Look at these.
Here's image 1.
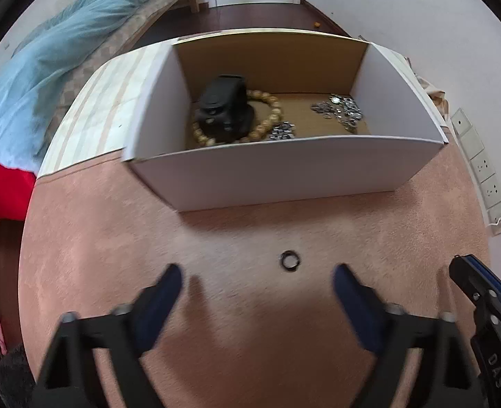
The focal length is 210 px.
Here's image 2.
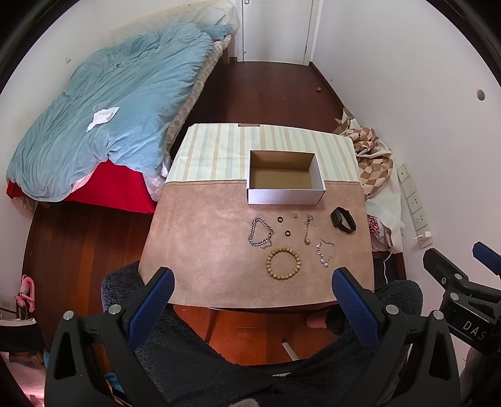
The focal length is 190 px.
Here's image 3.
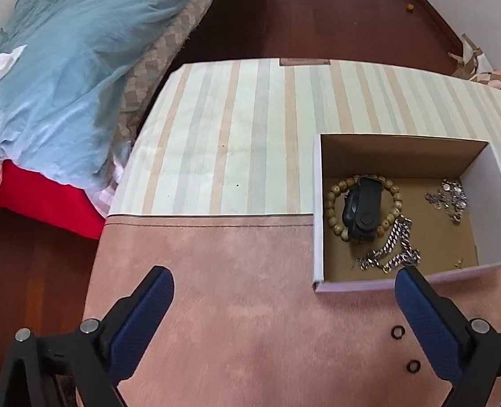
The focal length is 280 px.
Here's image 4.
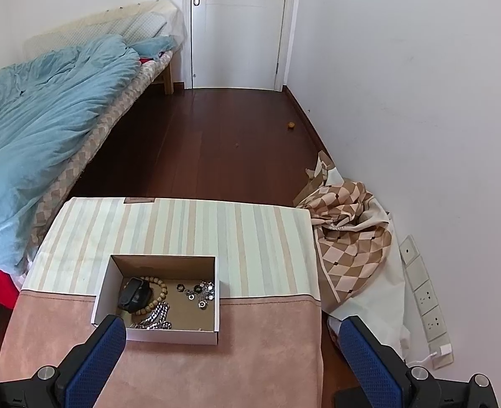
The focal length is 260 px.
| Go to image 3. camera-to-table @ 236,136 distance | 31.6 cm |
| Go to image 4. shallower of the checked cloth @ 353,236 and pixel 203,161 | the checked cloth @ 353,236 |
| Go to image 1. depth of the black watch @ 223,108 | 11.5 cm |
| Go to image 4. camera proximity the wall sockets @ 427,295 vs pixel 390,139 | the wall sockets @ 427,295 |
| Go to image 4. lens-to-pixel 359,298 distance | 73.0 cm |
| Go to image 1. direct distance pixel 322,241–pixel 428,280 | 10.4 cm |
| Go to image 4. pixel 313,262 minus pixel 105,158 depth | -90.2 cm |
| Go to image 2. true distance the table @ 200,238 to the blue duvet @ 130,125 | 39.5 cm |
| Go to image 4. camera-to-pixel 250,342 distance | 35.3 cm |
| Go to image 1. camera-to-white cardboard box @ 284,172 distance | 10.7 cm |
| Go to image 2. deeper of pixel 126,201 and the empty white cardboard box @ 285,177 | pixel 126,201 |
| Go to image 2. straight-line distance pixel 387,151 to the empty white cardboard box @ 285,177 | 72.8 cm |
